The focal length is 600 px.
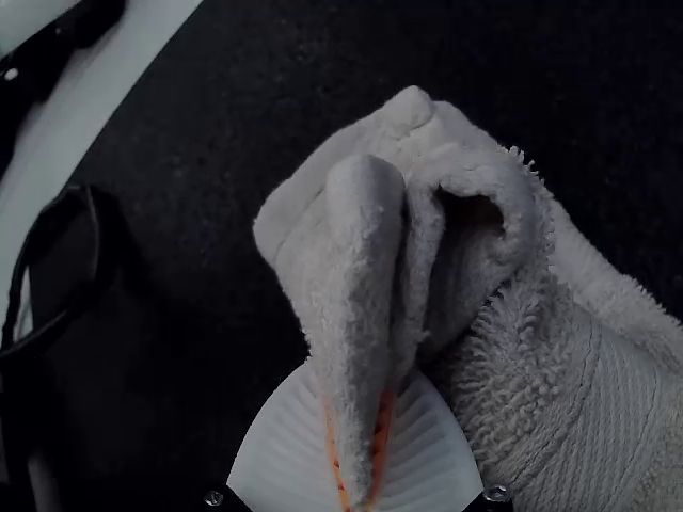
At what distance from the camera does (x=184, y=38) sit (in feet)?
1.212

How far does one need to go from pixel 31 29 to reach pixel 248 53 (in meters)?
0.193

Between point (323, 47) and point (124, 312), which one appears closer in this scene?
point (323, 47)

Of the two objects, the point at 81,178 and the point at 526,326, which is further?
the point at 81,178

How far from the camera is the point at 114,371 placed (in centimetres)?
30.9

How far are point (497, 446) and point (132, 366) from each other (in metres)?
0.228

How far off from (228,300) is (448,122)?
0.446 feet

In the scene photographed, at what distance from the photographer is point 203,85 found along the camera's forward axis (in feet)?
1.080

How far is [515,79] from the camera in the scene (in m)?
0.198

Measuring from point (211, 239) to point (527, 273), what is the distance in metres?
0.180

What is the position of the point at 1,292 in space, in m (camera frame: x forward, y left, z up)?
(0.510, 0.361, -0.027)

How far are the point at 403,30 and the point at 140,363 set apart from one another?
0.212m

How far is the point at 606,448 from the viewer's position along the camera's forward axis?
0.390ft

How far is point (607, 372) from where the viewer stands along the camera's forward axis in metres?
0.123

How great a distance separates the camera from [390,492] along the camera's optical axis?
105 millimetres

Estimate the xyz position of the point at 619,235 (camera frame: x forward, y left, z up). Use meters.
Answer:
(0.160, -0.081, 0.010)

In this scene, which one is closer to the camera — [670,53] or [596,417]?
[596,417]

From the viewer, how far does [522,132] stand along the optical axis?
191 mm

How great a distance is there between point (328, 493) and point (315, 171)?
0.319 ft

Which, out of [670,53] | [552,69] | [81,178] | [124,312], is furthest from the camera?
[81,178]

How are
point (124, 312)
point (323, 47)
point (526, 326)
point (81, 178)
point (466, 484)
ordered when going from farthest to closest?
point (81, 178) → point (124, 312) → point (323, 47) → point (526, 326) → point (466, 484)

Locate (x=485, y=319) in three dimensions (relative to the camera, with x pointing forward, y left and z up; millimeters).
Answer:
(137, -32, -12)

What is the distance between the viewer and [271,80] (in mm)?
287
